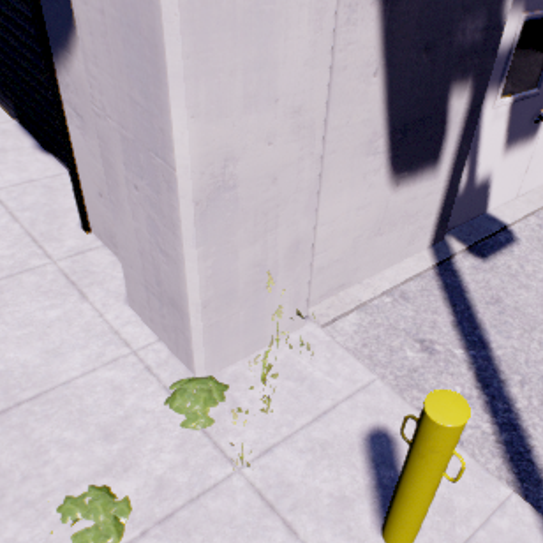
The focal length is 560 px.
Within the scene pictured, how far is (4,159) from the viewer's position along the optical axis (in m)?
6.23

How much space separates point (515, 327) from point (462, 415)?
110 inches

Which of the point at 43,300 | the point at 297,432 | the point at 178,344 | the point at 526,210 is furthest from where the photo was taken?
the point at 526,210

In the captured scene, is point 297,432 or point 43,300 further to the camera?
point 43,300

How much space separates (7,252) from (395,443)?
11.4 feet

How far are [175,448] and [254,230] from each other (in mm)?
1445

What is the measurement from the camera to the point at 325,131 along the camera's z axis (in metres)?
3.81

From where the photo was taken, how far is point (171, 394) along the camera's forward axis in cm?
386

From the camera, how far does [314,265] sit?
178 inches

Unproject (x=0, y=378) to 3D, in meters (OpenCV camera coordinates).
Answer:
(-1.71, 0.73, 4.03)

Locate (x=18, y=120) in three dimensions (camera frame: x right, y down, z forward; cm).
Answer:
(-258, -154, 682)

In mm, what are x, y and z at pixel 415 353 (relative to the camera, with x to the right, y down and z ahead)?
(1199, 682, 4475)

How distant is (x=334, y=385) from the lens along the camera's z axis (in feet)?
13.1

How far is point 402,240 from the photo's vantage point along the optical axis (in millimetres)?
5161

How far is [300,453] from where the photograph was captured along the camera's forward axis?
3552 millimetres

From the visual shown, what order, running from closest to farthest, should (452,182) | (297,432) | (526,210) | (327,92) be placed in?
(327,92), (297,432), (452,182), (526,210)

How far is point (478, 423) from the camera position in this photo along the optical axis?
3909mm

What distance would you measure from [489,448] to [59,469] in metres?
2.79

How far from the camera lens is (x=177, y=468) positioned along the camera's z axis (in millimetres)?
3481

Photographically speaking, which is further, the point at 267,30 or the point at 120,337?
the point at 120,337

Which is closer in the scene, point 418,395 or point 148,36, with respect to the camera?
point 148,36

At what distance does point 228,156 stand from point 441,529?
8.09 ft

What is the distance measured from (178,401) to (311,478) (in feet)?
3.26
